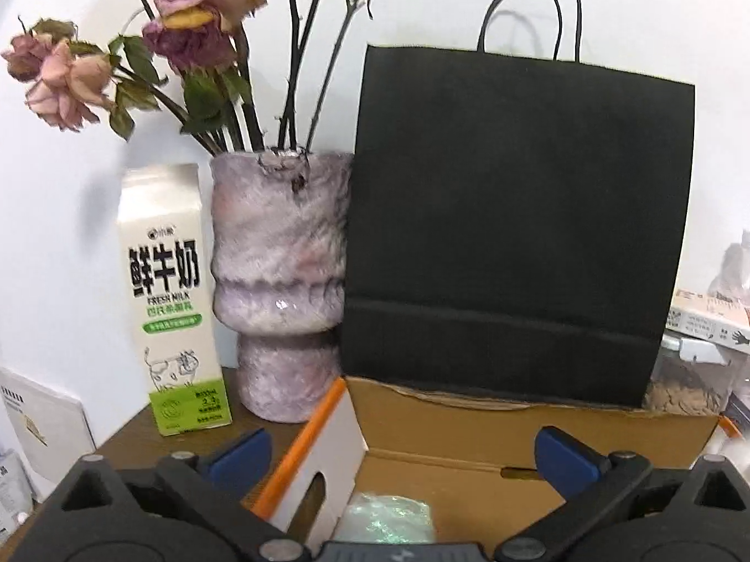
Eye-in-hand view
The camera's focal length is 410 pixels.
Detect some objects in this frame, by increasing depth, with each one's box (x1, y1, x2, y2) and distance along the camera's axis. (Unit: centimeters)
- dried rose: [142, 7, 236, 72], 18.0 cm
- milk carton: [117, 164, 231, 435], 27.9 cm
- black paper bag: [342, 47, 694, 407], 27.9 cm
- stone flower vase: [211, 150, 352, 422], 29.9 cm
- clear plastic food container: [643, 333, 747, 415], 30.8 cm
- cardboard box: [252, 378, 717, 553], 32.1 cm

